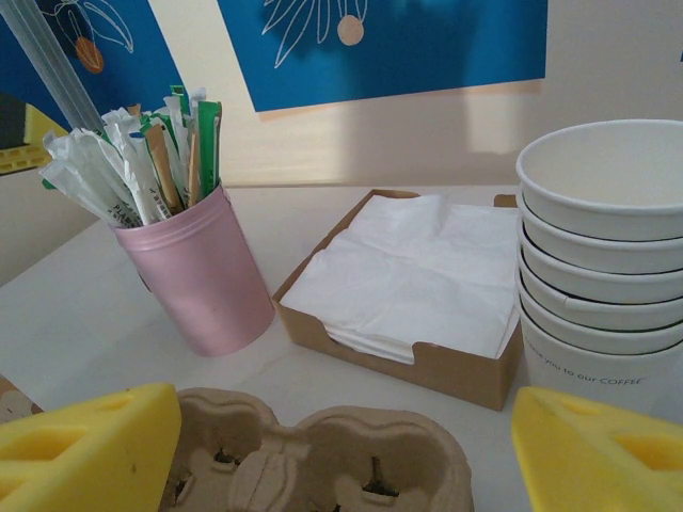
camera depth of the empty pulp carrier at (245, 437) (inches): 11
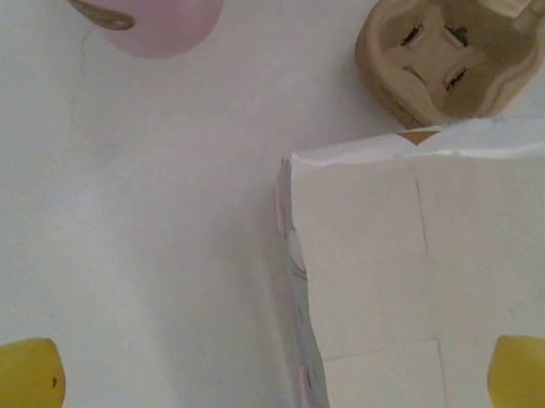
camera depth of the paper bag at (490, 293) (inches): 15
